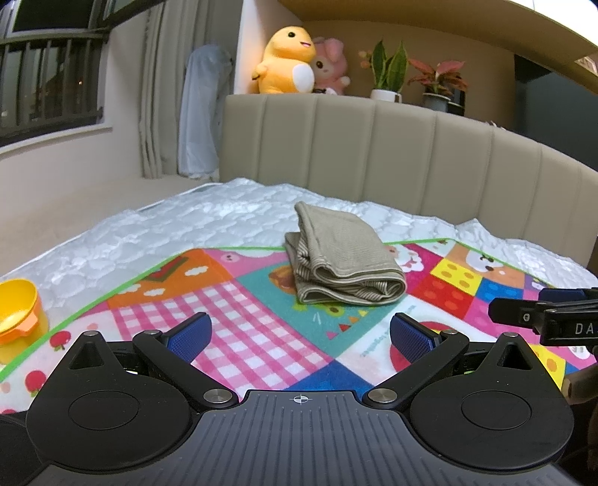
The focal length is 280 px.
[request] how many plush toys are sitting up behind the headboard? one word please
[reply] two
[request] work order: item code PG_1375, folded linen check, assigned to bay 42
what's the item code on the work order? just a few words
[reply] item code PG_1375
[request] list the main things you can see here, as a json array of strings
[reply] ["folded beige cloth", "colourful mat", "white quilted mattress", "padded headboard", "plush toys", "potted plants", "yellow container", "curtain", "window", "black gripper"]
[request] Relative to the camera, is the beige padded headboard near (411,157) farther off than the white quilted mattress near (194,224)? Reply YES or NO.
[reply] YES
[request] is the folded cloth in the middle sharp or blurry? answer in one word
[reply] sharp
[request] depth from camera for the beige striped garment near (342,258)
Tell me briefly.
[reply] I'd estimate 39 cm.
